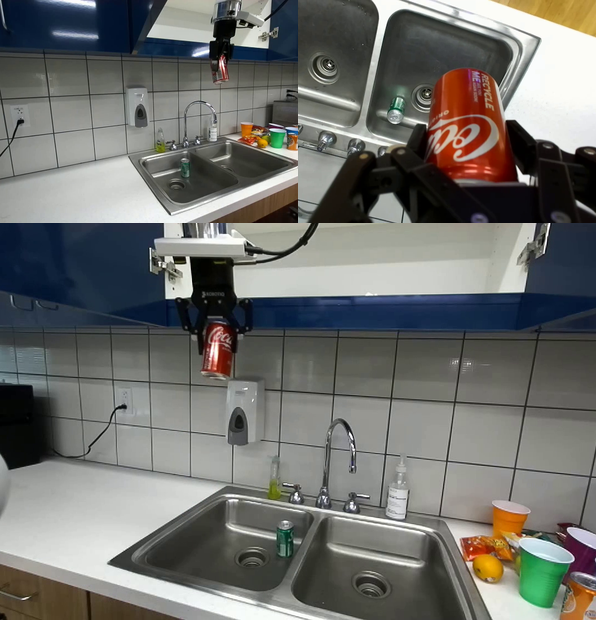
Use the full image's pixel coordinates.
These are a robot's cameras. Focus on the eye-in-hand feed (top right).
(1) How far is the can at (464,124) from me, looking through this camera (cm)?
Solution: Looks like 14 cm.
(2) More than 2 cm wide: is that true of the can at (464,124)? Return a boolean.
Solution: True
